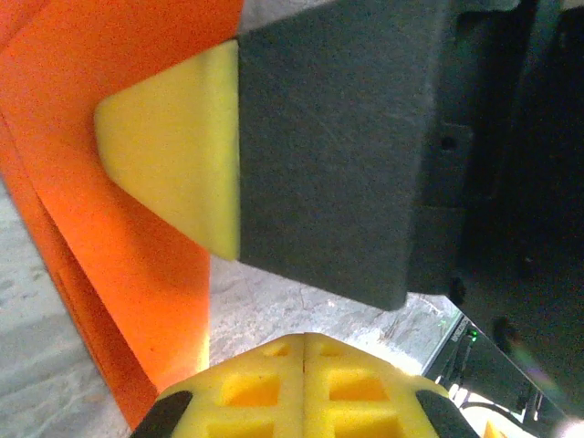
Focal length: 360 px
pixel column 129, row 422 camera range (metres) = 0.096
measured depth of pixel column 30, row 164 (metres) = 0.069
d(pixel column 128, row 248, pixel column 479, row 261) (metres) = 0.079
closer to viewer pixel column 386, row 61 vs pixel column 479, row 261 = pixel column 386, row 61
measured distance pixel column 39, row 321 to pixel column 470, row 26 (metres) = 0.100
